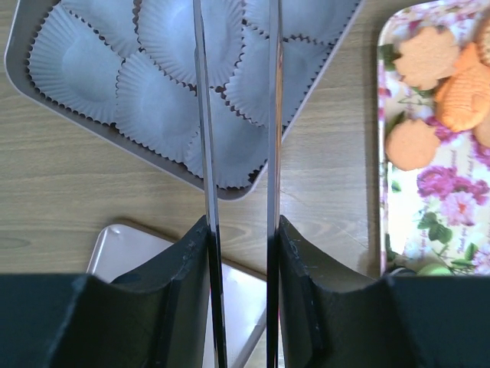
For a narrow frame that holds only half the photo, right or left, which half should go in so the floral tray near [434, 224] is included? Format: JSON
Answer: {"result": "right"}
If you cut the picture in two and binned the half without the floral tray near [434, 224], which half, right or left, did you bin? Format: JSON
Answer: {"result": "left"}
Which of the image's two halves, right or left, should you print if you want the orange cookie near [429, 54] in the print? Format: JSON
Answer: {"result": "right"}
